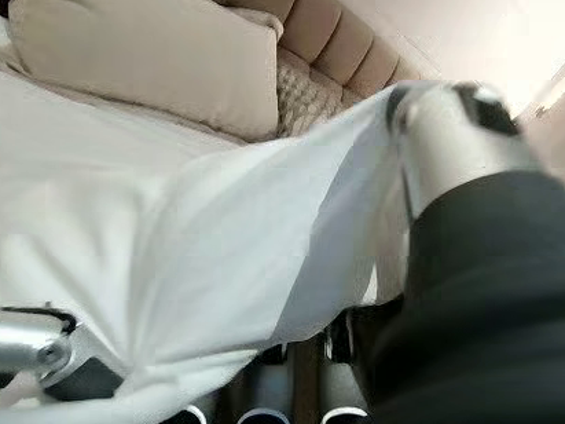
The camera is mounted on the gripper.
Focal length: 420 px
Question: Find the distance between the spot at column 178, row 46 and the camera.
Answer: ~84.6 centimeters

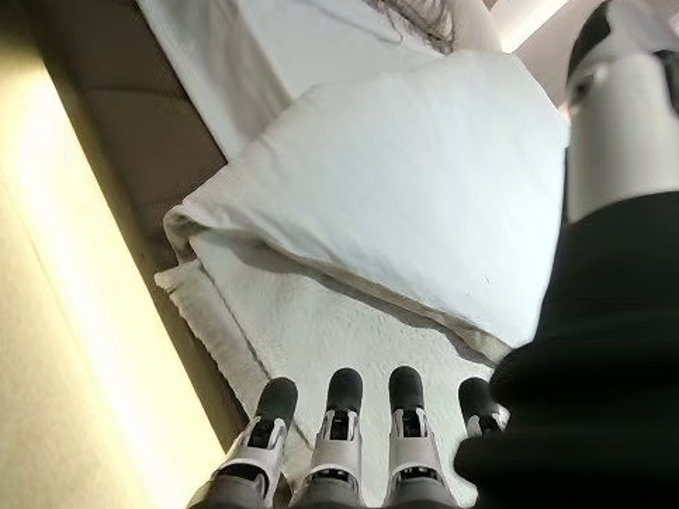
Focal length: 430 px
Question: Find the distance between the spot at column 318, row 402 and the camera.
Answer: ~45.5 centimeters

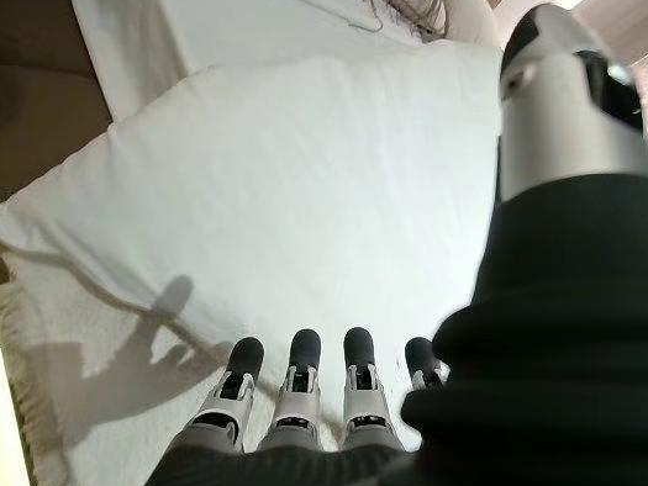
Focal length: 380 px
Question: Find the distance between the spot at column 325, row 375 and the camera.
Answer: ~28.1 centimeters

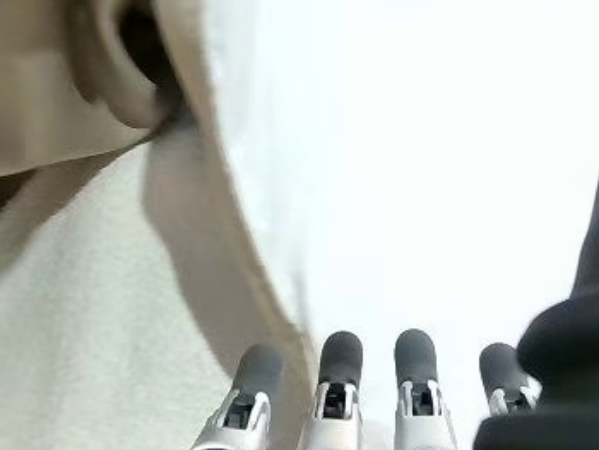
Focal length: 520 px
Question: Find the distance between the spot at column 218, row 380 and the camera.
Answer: ~30.8 centimeters

